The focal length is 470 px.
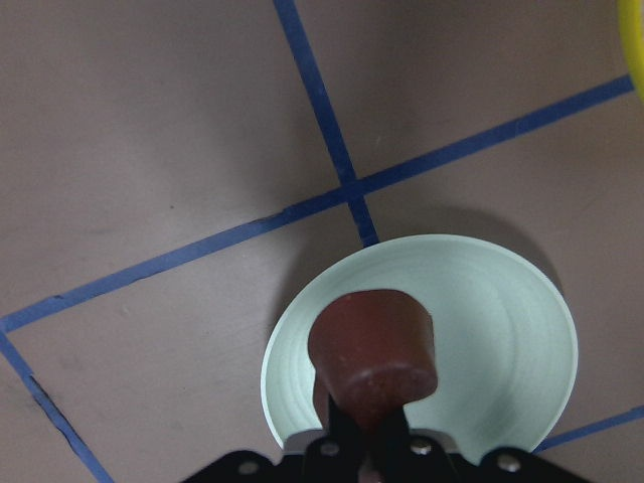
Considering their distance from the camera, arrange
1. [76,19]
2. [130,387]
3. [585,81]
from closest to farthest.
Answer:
[76,19], [585,81], [130,387]

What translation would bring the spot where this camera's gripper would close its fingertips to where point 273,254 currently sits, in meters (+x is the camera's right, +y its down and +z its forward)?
(-0.044, -0.050, 0.120)

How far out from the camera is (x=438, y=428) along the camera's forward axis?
1.088 feet

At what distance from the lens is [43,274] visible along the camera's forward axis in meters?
0.277

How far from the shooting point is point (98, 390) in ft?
1.014

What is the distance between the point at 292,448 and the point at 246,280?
175 mm

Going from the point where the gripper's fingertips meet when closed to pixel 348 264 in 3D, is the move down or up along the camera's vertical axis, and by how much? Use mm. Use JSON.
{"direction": "up", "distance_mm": 45}

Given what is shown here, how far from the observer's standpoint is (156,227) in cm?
27.1

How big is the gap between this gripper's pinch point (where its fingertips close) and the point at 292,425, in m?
0.165

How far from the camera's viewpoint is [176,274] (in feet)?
0.925

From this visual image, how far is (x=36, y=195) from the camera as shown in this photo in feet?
0.854

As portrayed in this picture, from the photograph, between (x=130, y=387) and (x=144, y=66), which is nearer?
(x=144, y=66)

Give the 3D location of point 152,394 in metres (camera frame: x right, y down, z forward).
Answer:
(-0.117, 0.104, 0.313)

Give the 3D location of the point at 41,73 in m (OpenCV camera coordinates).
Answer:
(-0.146, -0.086, 0.238)

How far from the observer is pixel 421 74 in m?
0.249

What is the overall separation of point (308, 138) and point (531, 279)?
154 mm

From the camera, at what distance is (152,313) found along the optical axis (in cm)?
29.1

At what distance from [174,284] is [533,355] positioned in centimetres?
23.5

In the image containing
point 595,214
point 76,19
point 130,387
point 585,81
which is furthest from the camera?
point 130,387

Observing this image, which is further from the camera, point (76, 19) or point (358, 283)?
point (358, 283)

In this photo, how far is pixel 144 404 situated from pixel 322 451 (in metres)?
0.244

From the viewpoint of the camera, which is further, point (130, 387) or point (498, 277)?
point (130, 387)

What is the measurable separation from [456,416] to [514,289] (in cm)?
10.6

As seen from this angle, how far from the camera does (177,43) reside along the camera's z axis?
0.236 m

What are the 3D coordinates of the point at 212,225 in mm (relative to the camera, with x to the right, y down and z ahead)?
(-66, -9, 272)

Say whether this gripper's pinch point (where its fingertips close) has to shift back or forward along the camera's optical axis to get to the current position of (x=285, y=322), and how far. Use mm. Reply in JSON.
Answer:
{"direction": "forward", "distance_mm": 110}

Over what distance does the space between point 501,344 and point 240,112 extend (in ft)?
0.728
